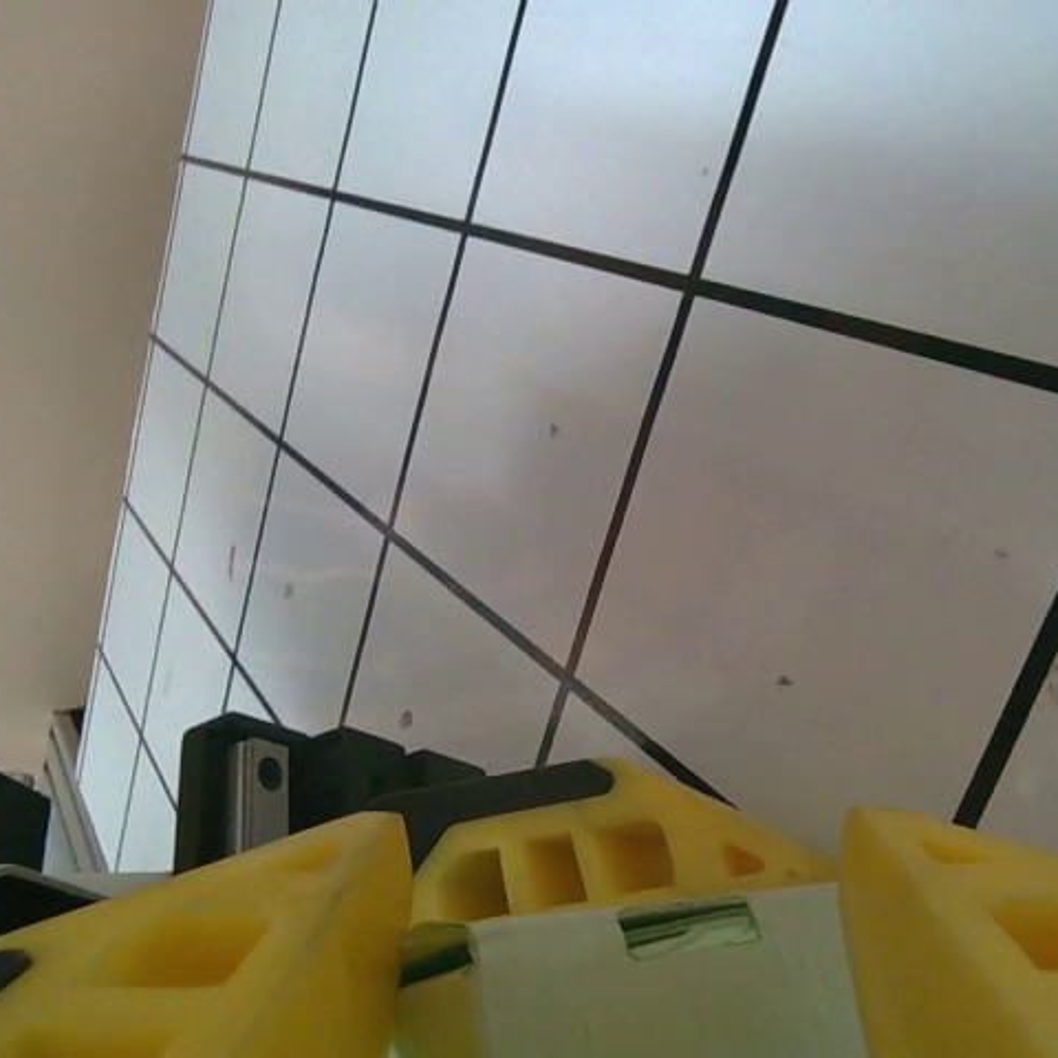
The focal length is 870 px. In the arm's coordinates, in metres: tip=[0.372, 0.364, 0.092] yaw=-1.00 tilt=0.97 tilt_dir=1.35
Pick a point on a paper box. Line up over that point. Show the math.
Paper box: pixel (651, 992)
Going straight down, the gripper lands at: (958, 788)
Error right in the image ≈ 0.005 m (measured parallel to the ground, though from here the point appears left of the landing spot)
Error up in the image ≈ -0.012 m
Image right, in the arm's axes = (cos(yaw), sin(yaw)) = (cos(-1.00), sin(-1.00)) = (0.540, -0.841)
Image up, in the arm's axes = (-sin(yaw), cos(yaw)) = (0.841, 0.540)
Move = error right × image right + error up × image up = 0.005 × (0.540, -0.841) + (-0.012) × (0.841, 0.540) = (-0.007, -0.011) m
Target = tip + move = (0.372, 0.364) + (-0.007, -0.011) = (0.365, 0.353) m
Length of the move = √((-0.007)² + (-0.011)²) = 0.013 m
Lined up before the move (within 0.02 m)? 0.013 < 0.02, so yes
